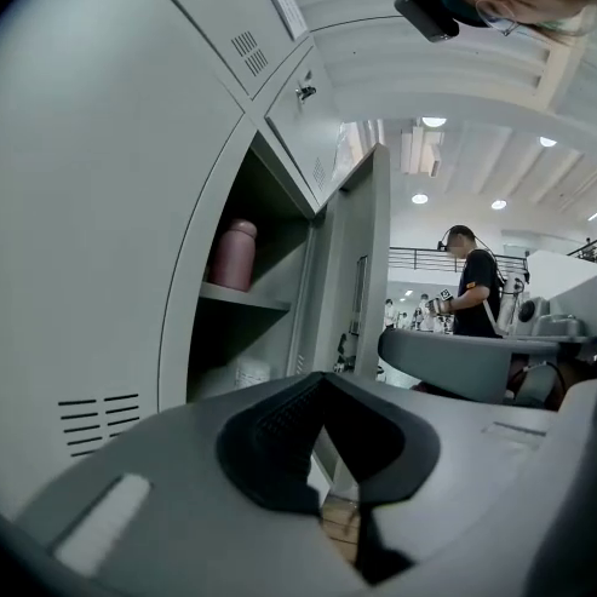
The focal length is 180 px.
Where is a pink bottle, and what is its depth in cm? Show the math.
Location: (235, 252)
Edge pixels: (217, 249), (254, 258)
Size in pixels = sqrt((254 - 217)^2 + (258 - 249)^2) = 38 px
True size ≈ 6.9 cm
Distance from the camera = focal length * true size / size in pixels = 180 * 6.9 / 38 = 32.7 cm
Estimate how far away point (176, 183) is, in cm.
12.0
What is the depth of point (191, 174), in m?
0.133
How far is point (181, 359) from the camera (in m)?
0.141
